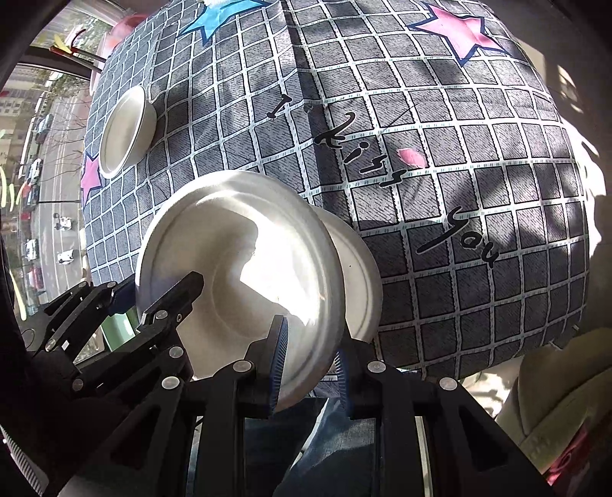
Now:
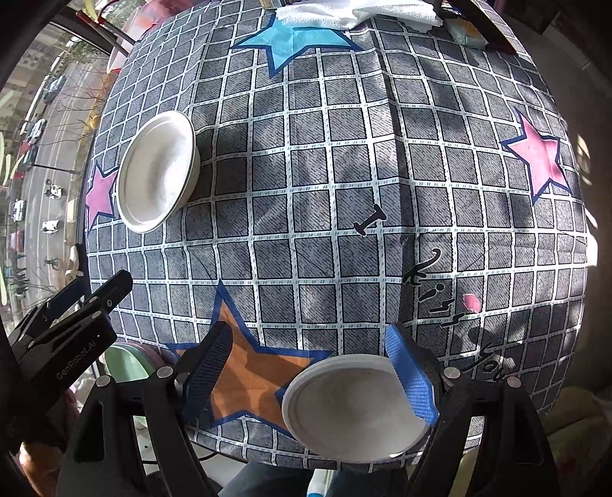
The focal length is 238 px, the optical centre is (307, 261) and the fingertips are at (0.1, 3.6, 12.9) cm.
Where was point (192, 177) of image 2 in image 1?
[147, 123]
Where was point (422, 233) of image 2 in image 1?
[330, 103]
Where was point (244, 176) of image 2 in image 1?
[186, 113]
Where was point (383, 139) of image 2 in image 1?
[284, 51]
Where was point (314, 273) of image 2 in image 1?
[240, 162]
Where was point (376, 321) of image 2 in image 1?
[302, 191]
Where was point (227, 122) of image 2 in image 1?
[174, 84]
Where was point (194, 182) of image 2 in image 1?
[151, 130]
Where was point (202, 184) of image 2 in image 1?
[158, 131]
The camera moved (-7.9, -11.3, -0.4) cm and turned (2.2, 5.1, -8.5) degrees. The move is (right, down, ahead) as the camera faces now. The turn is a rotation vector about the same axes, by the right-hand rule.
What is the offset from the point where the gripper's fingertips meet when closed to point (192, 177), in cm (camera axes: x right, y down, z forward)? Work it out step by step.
Same point in image 1: (147, 123)
Lens distortion: too large to triangulate
Depth ≈ 21.3 cm
Right of the camera ≈ -11.8 cm
Down from the camera ≈ -8.6 cm
From the fingertips = (right, down, depth) - fingertips = (-11.8, -8.6, 21.3) - (0.1, 3.6, 12.9) = (-11.9, -12.2, 8.4) cm
Is that point where the fingertips would close? no
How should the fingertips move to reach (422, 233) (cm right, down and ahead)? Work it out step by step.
Same point in image 1: (330, 103)
Lens distortion: too large to triangulate
Depth ≈ 19.9 cm
Right of the camera ≈ 10.5 cm
Down from the camera ≈ -2.6 cm
From the fingertips = (right, down, depth) - fingertips = (10.5, -2.6, 19.9) - (0.1, 3.6, 12.9) = (10.4, -6.2, 7.0) cm
Is that point where the fingertips would close? no
